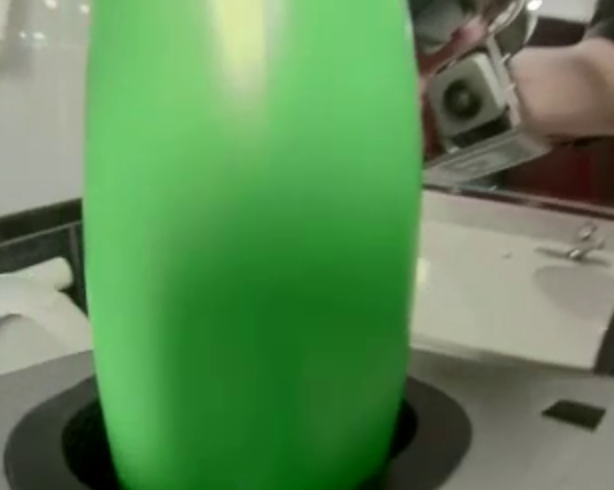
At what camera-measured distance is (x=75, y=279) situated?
69.7cm

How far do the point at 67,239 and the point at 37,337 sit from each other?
31.4 centimetres

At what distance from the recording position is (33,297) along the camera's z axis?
41.6 centimetres

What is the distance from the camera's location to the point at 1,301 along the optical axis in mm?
359

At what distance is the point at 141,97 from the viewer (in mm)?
36

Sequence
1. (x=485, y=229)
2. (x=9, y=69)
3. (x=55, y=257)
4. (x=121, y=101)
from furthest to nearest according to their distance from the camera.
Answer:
(x=485, y=229) → (x=55, y=257) → (x=9, y=69) → (x=121, y=101)

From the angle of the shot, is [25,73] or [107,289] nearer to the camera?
[107,289]

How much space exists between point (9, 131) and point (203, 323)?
757 mm

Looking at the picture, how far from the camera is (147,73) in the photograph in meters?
0.035

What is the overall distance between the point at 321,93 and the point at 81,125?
2.720 ft

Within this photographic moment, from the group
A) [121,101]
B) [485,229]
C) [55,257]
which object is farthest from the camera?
[485,229]

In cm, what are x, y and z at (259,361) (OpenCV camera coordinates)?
(-0.7, 1.9, 4.8)

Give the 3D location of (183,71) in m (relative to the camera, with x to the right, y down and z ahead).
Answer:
(-0.017, -0.024, 0.035)

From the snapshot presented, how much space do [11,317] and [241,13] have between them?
0.633m

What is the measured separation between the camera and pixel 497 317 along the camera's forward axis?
1.934ft

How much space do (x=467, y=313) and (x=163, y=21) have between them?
0.681m

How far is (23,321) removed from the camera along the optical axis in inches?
15.83

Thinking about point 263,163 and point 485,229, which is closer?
point 263,163

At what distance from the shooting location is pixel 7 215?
1.543 ft

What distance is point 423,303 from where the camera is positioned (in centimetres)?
62.1

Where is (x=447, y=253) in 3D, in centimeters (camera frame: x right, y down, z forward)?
(38.4, 3.1, 83.9)

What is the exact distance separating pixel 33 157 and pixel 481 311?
1031 mm

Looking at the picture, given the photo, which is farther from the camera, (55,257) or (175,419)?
(55,257)
